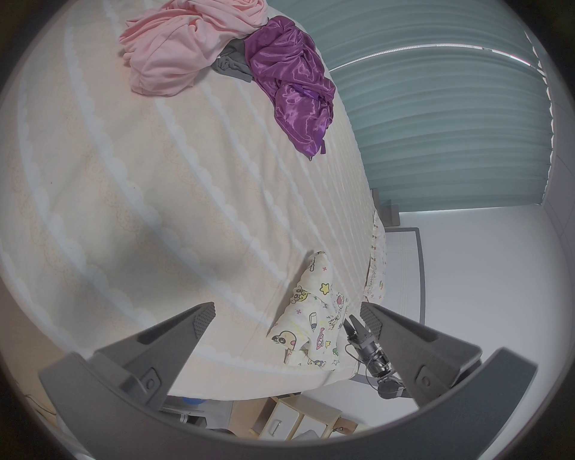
**Quick one: the point at (322, 326) or the point at (380, 204), which is farther out from the camera?**
point at (380, 204)

**how far between the point at (380, 204) and the point at (155, 168)
Report lengths in cm. Digits only.**
207.5

**As seen in the photo, which lies farther from the camera: the point at (239, 349) or the point at (155, 168)?**
point at (239, 349)

**How far are the point at (239, 349) and the point at (322, 326) from each other (cm)? Digits only.**
16.5

**Say the depth of the point at (204, 307). Report lengths in cm. Digits only.**
7.9

**is the point at (222, 161) nearer to camera compared to the point at (411, 263)
Answer yes or no.**
yes

**what's the real distance the point at (204, 307) to the point at (411, 263)
Report lengths in cm. Digits only.**
163.0

